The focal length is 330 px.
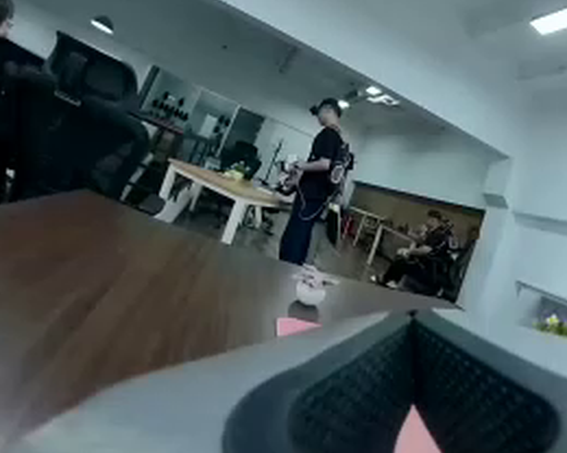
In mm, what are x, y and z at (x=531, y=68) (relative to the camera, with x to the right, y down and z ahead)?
(2819, -1783, 2756)

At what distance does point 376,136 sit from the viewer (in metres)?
6.256

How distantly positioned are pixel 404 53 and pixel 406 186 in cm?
317.4

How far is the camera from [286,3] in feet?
8.438

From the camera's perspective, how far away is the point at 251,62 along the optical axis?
5.318 metres

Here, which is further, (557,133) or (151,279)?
(557,133)

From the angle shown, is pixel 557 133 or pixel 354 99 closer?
pixel 557 133

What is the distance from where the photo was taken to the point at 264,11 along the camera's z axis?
2573 millimetres

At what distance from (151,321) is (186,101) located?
623.0cm

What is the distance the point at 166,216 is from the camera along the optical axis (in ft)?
11.629

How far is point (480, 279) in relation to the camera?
3552 millimetres

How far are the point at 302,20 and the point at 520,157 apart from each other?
9.936ft

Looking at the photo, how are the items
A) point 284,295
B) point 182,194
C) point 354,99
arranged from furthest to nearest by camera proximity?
point 354,99 → point 182,194 → point 284,295

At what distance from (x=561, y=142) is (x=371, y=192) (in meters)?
3.997

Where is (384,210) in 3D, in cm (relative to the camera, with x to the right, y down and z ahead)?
(189.6, -26.9, 609.6)

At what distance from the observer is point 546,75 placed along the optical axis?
2531mm

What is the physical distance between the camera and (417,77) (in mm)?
2879

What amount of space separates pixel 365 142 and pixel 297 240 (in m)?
4.885

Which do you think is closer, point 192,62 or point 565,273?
point 565,273

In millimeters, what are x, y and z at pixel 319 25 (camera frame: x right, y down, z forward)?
(233, -1825, 2653)

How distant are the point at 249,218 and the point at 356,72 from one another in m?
2.822

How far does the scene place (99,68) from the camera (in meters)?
0.897

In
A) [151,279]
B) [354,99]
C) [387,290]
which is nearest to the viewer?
[151,279]
